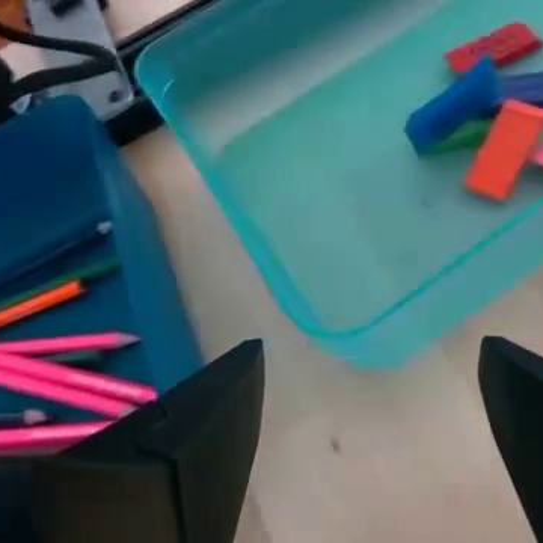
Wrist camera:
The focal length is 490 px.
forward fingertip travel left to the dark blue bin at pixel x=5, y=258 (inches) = 6.7
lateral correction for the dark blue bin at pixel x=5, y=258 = left
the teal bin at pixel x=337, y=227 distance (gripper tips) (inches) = 5.4
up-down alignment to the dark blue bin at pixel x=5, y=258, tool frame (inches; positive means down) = 1.4
